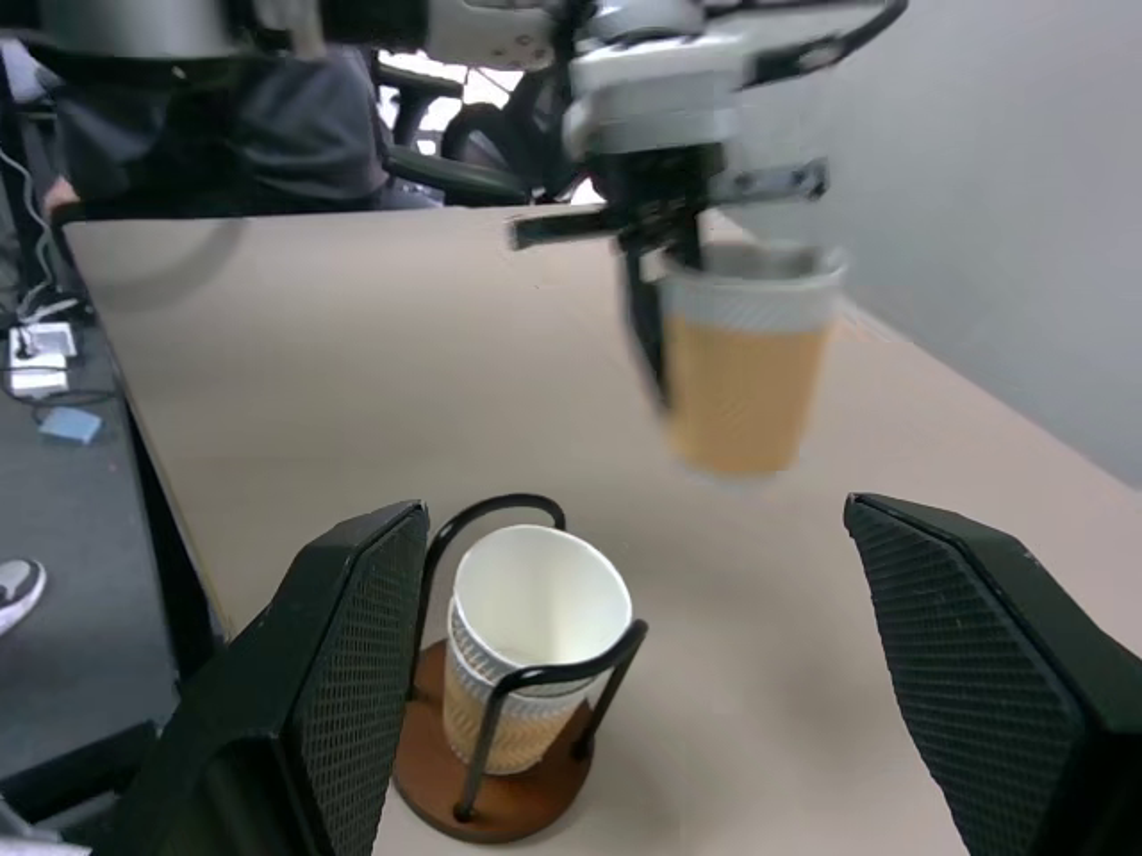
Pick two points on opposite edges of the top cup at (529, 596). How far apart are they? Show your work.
Real size ≈ 6.7 cm
Endpoints: (457, 613), (619, 577)
Size in pixels = √((619 - 457)² + (613 - 577)²) = 166 px
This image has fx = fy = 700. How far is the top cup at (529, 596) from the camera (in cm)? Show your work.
Depth = focal length · real size / size in pixels = 700 · 6.7 / 166 = 28.3 cm
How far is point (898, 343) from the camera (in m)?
0.82
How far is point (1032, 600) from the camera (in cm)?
7.0
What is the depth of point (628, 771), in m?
0.33
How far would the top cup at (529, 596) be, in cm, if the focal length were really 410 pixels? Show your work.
Depth = focal length · real size / size in pixels = 410 · 6.7 / 166 = 16.5 cm
